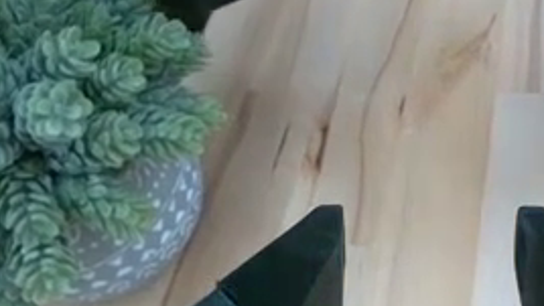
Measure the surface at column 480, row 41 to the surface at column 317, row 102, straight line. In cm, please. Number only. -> 8.9
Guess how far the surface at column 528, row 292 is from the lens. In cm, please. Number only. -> 9.4
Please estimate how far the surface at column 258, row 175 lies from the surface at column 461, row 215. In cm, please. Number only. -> 9.9
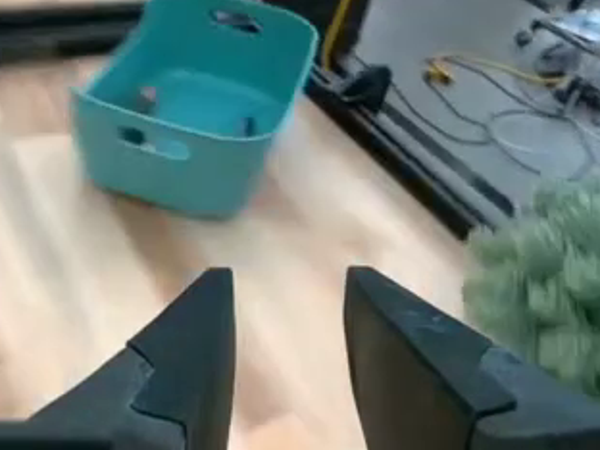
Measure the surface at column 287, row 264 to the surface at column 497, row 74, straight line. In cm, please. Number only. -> 262.0
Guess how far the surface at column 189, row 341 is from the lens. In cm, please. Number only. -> 7.6
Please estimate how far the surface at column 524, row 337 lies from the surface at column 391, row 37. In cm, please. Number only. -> 270.8
